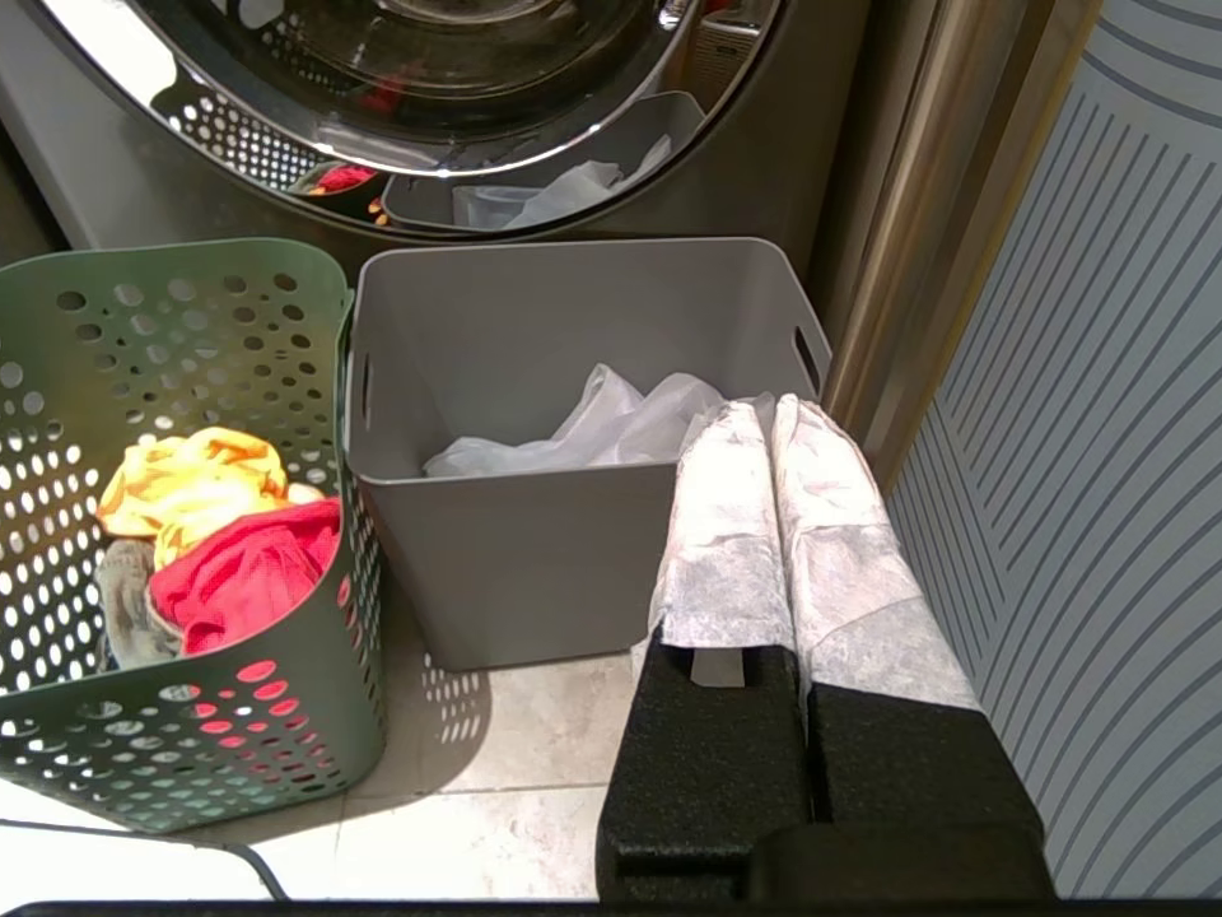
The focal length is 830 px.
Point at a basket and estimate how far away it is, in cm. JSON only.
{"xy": [99, 348], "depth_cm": 66.5}
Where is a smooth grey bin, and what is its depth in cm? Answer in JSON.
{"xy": [523, 552], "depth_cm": 60.5}
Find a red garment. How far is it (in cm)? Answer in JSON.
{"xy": [234, 583], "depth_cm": 58.2}
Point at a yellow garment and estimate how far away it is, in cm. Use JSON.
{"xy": [201, 479], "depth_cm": 69.5}
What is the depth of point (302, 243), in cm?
66.0
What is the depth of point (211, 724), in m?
0.49
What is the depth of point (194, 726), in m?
0.48
